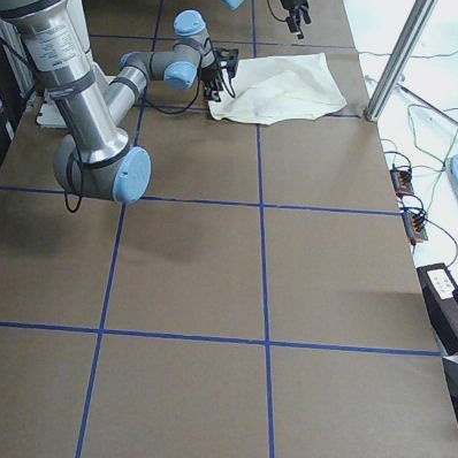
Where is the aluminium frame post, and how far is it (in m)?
(407, 42), 1.190 m
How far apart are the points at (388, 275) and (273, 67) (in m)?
0.878
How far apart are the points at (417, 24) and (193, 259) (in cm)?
87.1
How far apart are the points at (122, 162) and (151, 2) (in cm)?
132.3
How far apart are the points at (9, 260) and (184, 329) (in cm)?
50.0
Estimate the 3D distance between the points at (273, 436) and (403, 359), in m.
0.356
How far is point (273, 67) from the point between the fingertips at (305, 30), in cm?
16.8
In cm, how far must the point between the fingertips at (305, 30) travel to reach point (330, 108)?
32.6
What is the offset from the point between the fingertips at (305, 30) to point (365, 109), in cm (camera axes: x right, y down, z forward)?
17.0, 31.7, -11.2
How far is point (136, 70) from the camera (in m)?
1.105
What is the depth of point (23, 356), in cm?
98.5
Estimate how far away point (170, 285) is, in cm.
108.9
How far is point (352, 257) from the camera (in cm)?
114.0
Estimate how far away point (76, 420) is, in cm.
91.0
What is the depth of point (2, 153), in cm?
137.5
